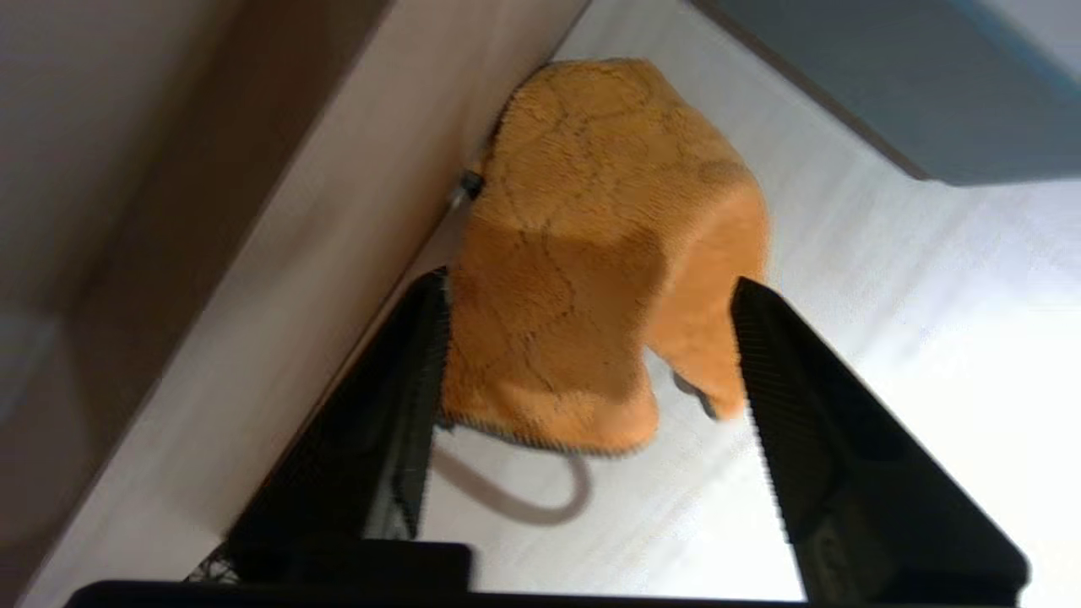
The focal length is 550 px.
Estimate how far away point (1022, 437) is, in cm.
24.9
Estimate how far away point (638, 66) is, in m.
0.190
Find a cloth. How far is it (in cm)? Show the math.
Location: (592, 210)
Edge pixels: (578, 452), (640, 59)
Size in the image = √((640 − 578)² + (452 − 59)²) = 398 px
True size ≈ 14.1 cm
Distance = focal length × true size ÷ size in the image = 550 × 14.1 ÷ 398 = 19.5 cm
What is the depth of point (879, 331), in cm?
24.1
